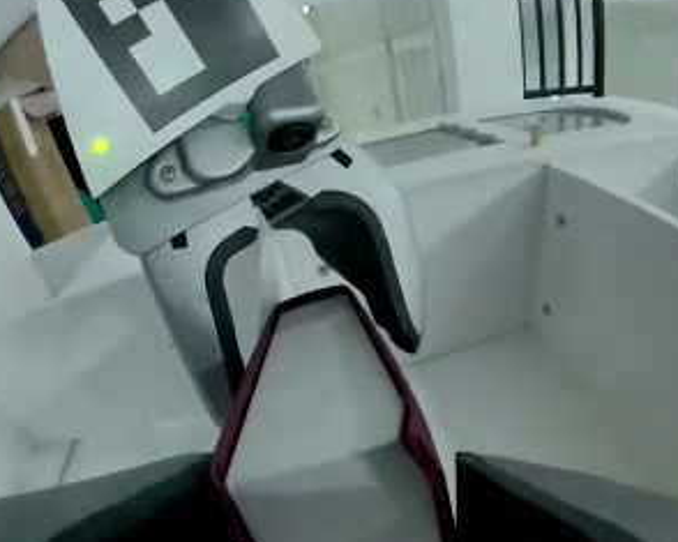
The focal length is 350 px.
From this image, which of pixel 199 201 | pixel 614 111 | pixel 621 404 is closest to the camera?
pixel 199 201

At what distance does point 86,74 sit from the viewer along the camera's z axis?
3.18 inches

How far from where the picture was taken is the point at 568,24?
1937 mm

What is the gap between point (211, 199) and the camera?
0.415 feet

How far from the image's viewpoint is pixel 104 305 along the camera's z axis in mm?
340

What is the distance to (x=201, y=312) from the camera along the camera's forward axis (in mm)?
130

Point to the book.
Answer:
(340, 540)

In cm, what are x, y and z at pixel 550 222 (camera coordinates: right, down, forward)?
(24.9, -6.0, 37.4)

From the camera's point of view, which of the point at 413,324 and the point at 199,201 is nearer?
the point at 199,201

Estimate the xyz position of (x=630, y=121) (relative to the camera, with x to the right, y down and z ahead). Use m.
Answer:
(0.449, -0.238, 0.425)

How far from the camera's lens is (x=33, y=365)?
0.361 m

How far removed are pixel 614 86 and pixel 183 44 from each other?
324.8cm

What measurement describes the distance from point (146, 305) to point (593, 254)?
47.5 centimetres

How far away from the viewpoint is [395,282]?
6.14 inches

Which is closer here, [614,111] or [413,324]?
[413,324]

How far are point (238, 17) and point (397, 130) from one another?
52.5 cm

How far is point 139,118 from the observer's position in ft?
0.290

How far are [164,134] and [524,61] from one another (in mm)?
2776
